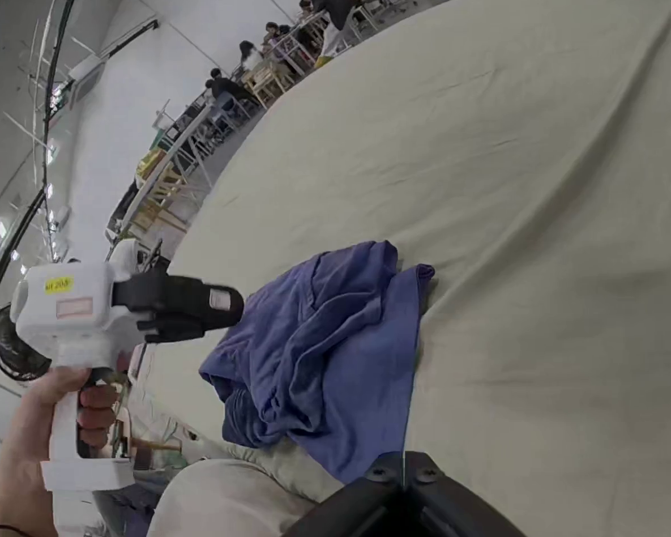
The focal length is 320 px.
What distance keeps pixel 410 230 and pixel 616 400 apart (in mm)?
254

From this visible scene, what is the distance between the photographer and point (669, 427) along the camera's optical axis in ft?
0.310

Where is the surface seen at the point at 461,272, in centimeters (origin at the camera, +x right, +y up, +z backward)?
(10.7, -0.2, -26.2)

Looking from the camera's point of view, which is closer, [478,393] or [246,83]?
[478,393]

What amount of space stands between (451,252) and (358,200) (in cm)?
19.5

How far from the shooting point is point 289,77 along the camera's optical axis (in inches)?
204.30

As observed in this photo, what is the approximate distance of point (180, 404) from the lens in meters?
0.524

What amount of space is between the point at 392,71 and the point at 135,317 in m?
0.738

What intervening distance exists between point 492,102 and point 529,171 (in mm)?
167

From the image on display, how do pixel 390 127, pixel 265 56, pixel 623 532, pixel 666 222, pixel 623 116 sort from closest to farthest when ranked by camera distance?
pixel 623 532
pixel 666 222
pixel 623 116
pixel 390 127
pixel 265 56

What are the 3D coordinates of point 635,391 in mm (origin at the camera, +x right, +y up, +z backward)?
(173, -68, -120)

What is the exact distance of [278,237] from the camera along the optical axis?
55.4 centimetres

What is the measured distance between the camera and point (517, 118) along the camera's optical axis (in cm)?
32.0

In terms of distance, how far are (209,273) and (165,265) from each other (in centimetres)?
148.7

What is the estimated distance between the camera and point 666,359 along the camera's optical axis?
0.372 feet

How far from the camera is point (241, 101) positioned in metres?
5.534

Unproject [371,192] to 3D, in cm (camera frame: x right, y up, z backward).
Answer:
(4.7, 10.4, -43.0)

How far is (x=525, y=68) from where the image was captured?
0.370 m

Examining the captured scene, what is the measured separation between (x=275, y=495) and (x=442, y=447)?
17.5cm

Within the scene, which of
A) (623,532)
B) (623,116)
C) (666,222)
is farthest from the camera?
(623,116)

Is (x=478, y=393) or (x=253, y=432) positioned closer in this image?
(x=478, y=393)

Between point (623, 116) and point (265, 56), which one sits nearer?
point (623, 116)

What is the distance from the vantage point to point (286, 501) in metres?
0.248
